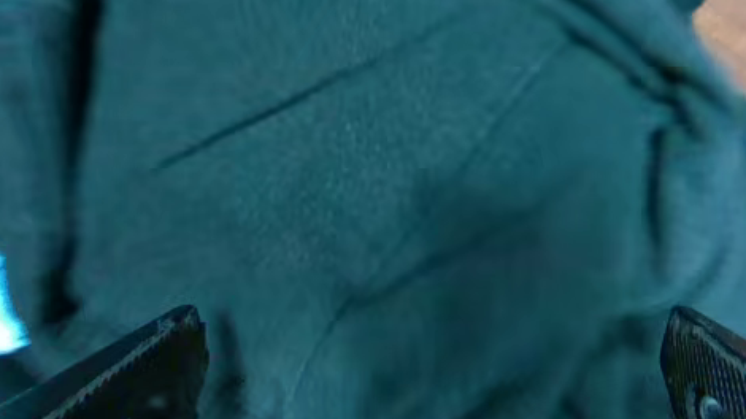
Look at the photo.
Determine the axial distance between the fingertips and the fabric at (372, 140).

Estimated 11.1 centimeters.

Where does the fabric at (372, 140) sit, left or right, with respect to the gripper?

Pretty sure it's left.

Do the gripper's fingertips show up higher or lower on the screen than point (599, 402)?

The gripper's fingertips are higher in the photo.

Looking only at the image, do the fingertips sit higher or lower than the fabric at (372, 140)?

The fingertips are lower in the image.

